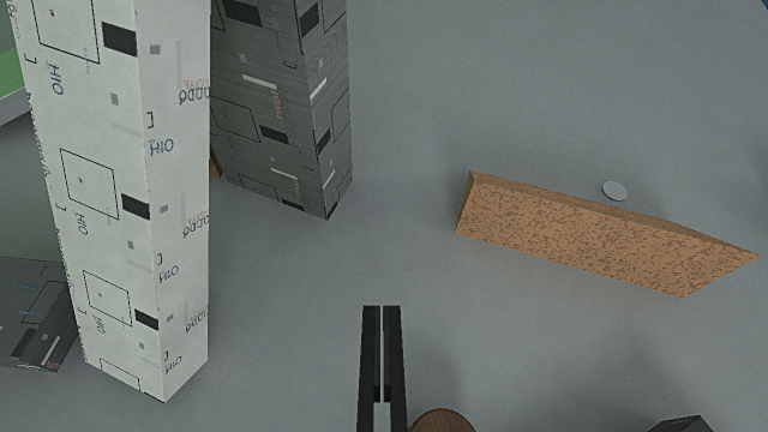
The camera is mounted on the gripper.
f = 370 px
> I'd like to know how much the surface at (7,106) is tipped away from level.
About 90 degrees
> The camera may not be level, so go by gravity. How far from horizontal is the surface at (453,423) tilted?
About 0 degrees
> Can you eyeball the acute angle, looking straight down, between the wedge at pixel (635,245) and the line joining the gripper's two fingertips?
About 18 degrees
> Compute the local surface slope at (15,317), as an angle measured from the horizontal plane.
About 0 degrees
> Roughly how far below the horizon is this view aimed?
About 55 degrees
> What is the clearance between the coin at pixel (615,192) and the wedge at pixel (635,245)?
About 0.005 meters
